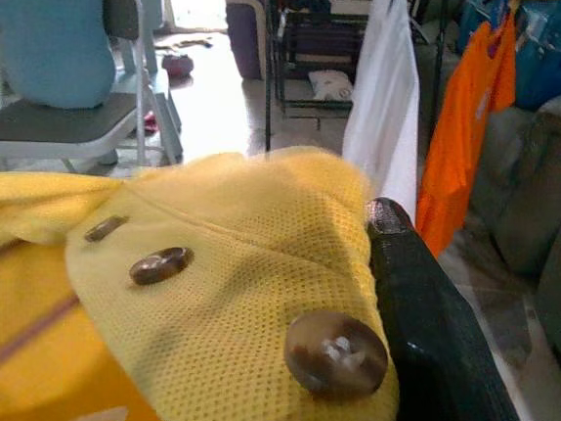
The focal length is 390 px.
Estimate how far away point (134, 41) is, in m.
1.047
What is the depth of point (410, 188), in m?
0.739
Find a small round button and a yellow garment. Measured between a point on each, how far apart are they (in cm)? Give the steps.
Small round button: pixel (168, 261), depth ≈ 7.9 cm
Yellow garment: pixel (272, 229), depth ≈ 7.4 cm
Offset in the image plane ≈ 2.2 cm
Depth offset = 7.9 - 7.4 = 0.5 cm
Straight-line distance = √(offset in the image plane² + depth offset²) = √(2.2² + 0.5²) = 2.3 cm
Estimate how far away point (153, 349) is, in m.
0.067
